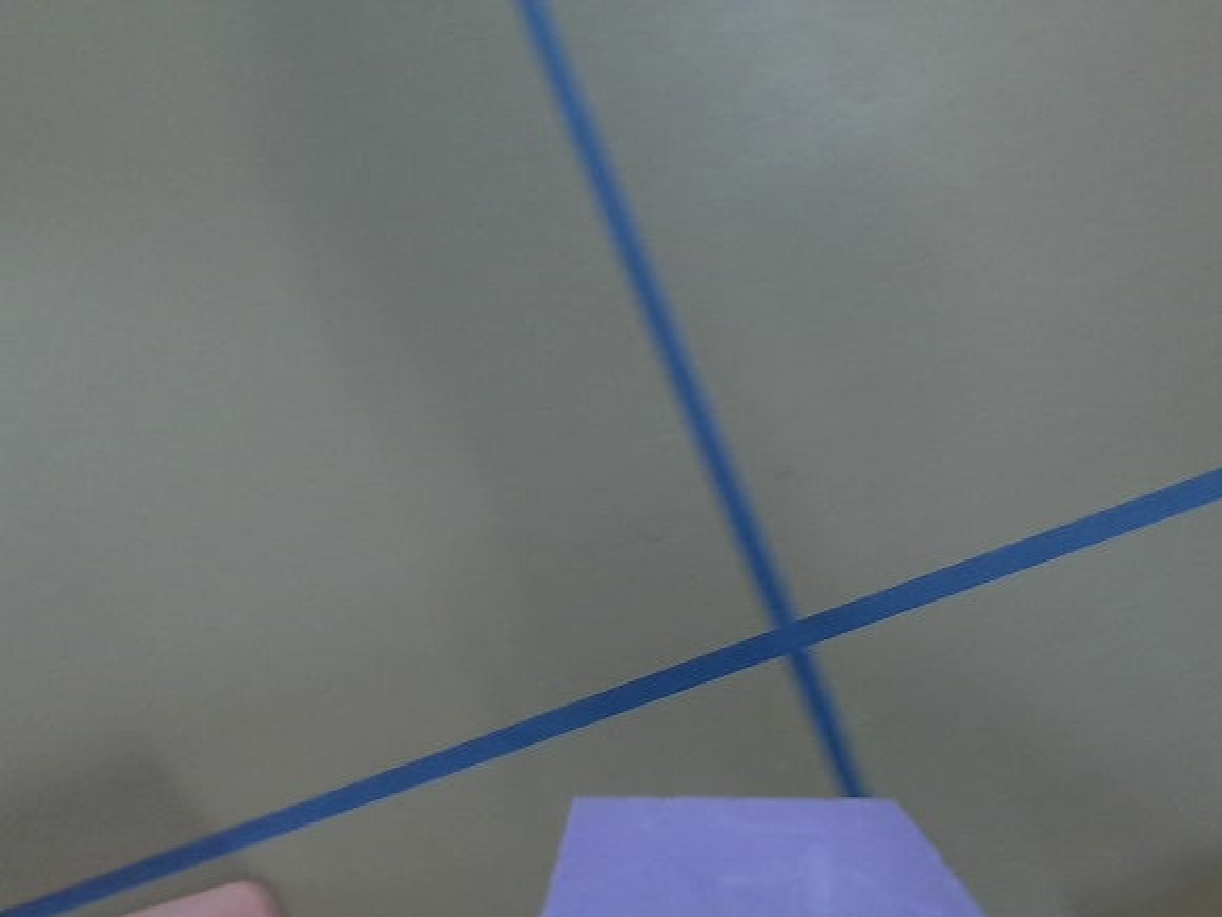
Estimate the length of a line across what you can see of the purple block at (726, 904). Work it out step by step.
Real size: about 5.1 cm
Edges: (547, 904), (972, 904)
Size in pixels = 972 - 547 = 425 px
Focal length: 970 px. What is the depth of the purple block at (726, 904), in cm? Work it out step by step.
Distance = focal length * real size / size in pixels = 970 * 5.1 / 425 = 11.6 cm
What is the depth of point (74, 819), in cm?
43.2
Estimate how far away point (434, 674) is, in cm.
39.6
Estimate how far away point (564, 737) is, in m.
0.388
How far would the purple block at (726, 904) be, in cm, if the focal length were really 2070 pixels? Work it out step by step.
Distance = focal length * real size / size in pixels = 2070 * 5.1 / 425 = 24.8 cm
